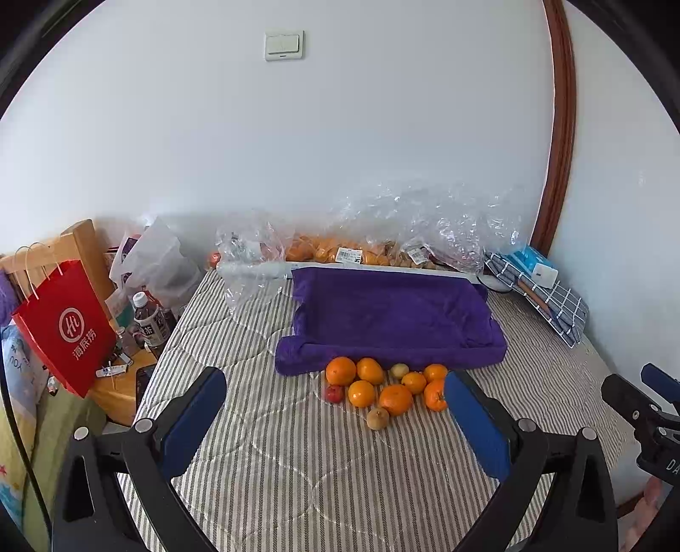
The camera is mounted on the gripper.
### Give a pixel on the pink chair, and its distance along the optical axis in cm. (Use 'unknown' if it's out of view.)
unknown

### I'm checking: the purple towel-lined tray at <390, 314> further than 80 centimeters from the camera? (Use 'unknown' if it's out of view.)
no

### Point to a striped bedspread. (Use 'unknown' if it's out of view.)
<297, 466>

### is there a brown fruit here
yes

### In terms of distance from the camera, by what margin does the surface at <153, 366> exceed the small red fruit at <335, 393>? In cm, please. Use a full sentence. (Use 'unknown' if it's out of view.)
The surface at <153, 366> sits deeper in the scene than the small red fruit at <335, 393>, by 19.4 centimeters.

